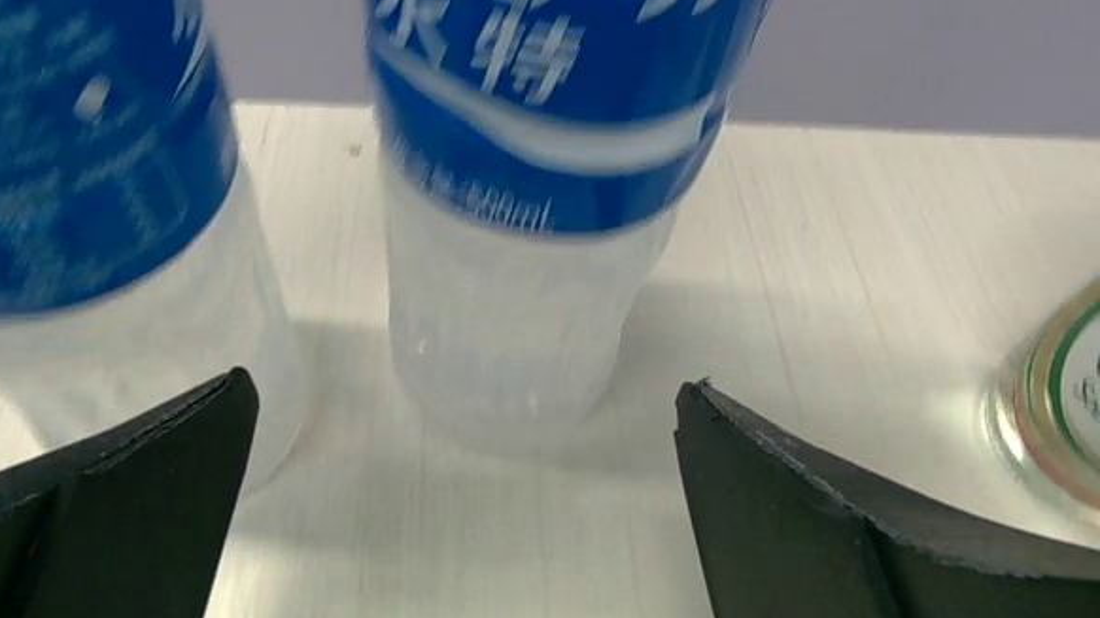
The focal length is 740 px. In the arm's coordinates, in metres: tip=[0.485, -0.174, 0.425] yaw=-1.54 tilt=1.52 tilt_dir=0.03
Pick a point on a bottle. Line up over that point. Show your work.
Bottle: pixel (76, 237)
Where the gripper would land: (446, 504)
Gap right in the image ≈ -0.057 m
Gap up in the image ≈ -0.007 m (measured in the arm's xy plane; from this camera angle, the point appears above the landing spot)
Image right, in the arm's axes = (cos(yaw), sin(yaw)) = (cos(-1.54), sin(-1.54)) = (0.031, -1.000)
Image up, in the arm's axes = (-sin(yaw), cos(yaw)) = (1.000, 0.031)
Move = gap right × image right + gap up × image up = -0.057 × (0.031, -1.000) + (-0.007) × (1.000, 0.031) = (-0.009, 0.057) m
Goal = tip + move = (0.485, -0.174) + (-0.009, 0.057) = (0.476, -0.117) m
Distance to move = √((-0.009)² + 0.057²) = 0.058 m
Lined up before the move (within 0.02 m)? 0.058 ≥ 0.02, so no
